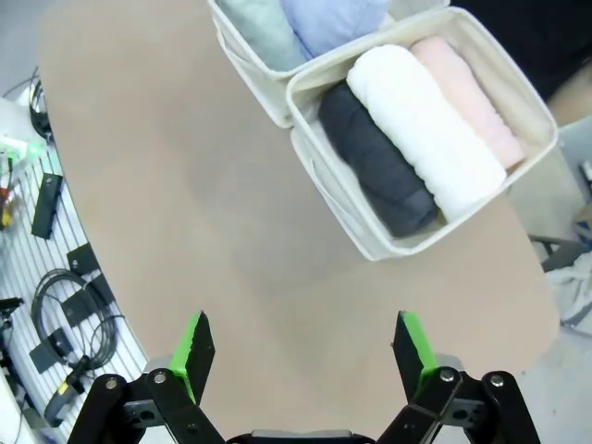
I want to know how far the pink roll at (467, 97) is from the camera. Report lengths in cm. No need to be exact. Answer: 39cm
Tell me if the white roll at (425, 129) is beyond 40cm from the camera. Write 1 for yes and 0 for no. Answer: 0
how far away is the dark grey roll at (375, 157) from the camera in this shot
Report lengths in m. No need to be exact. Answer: 0.38m
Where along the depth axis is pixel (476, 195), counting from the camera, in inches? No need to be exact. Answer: 12in
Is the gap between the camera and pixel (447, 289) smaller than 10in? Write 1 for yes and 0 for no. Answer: 0
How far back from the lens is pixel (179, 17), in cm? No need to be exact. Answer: 49cm
